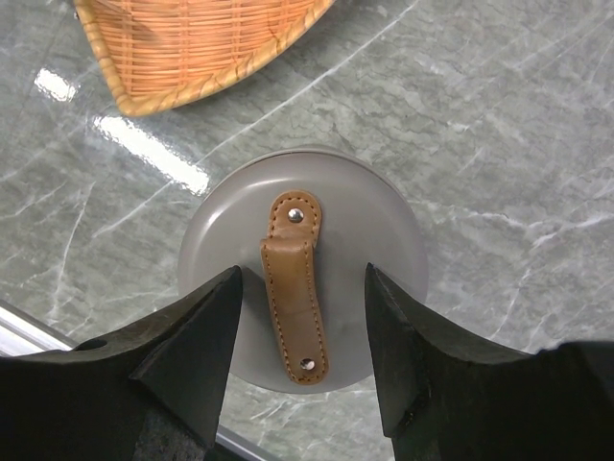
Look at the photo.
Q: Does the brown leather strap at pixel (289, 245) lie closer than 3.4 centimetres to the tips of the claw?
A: yes
